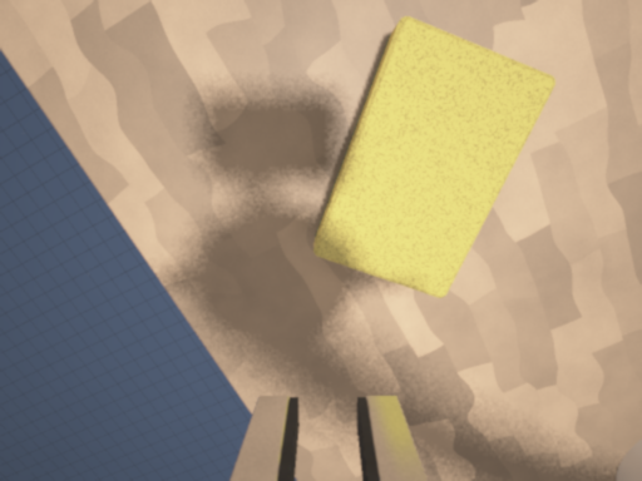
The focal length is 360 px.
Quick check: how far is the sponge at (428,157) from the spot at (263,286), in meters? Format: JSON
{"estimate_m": 0.117}

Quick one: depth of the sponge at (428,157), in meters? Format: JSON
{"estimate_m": 0.163}

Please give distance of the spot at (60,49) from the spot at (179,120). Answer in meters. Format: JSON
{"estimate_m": 0.064}

